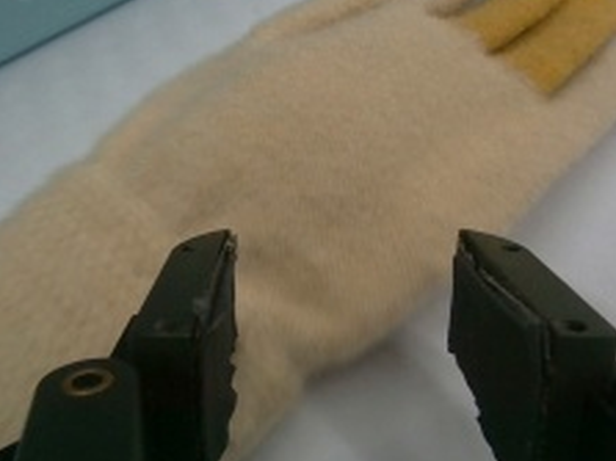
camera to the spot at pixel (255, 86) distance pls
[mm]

132 mm.

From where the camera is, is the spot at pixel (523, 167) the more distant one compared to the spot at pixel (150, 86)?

No.

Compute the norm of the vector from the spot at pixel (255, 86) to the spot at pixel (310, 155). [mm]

21 mm.

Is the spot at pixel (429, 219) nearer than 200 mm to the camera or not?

Yes.

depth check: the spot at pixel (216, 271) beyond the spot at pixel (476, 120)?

No.

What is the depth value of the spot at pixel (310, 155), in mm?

126 mm.

